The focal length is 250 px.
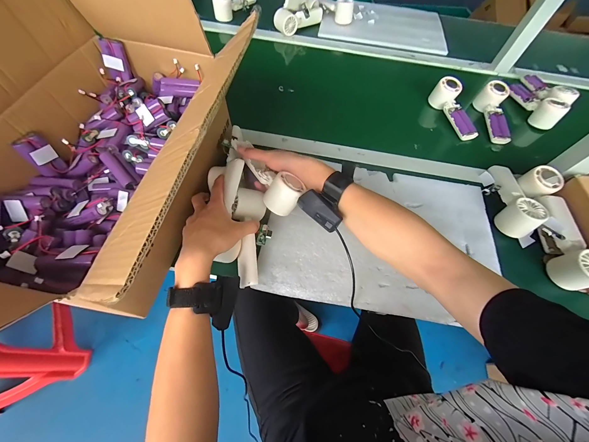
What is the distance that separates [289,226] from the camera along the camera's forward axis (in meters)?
0.448

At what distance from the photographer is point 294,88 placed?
3.085ft

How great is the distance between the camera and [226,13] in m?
0.781

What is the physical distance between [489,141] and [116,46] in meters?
0.804

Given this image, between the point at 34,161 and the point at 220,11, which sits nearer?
the point at 34,161

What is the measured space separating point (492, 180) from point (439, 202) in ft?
0.450

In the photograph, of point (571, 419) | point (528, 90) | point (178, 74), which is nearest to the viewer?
point (571, 419)

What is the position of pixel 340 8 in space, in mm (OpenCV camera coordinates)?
(145, -667, 778)

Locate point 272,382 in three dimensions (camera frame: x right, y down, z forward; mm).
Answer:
(-45, 326, 501)

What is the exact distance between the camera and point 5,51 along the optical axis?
1.070 feet

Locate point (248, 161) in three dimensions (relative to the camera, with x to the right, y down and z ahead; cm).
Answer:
(-7.8, -10.3, 42.5)

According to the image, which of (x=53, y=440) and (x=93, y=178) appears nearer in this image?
(x=93, y=178)

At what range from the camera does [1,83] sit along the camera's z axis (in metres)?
0.329

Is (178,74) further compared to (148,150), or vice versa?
(178,74)

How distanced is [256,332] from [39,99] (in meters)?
0.557

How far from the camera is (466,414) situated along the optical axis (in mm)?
228

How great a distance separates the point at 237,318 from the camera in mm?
595

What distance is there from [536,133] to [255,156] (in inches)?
28.36

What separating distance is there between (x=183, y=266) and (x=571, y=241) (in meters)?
0.608

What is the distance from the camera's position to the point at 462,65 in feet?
2.466

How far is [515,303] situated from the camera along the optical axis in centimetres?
23.2

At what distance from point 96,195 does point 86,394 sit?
96.8cm

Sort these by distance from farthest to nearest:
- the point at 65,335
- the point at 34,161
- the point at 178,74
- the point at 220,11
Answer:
the point at 65,335
the point at 220,11
the point at 178,74
the point at 34,161
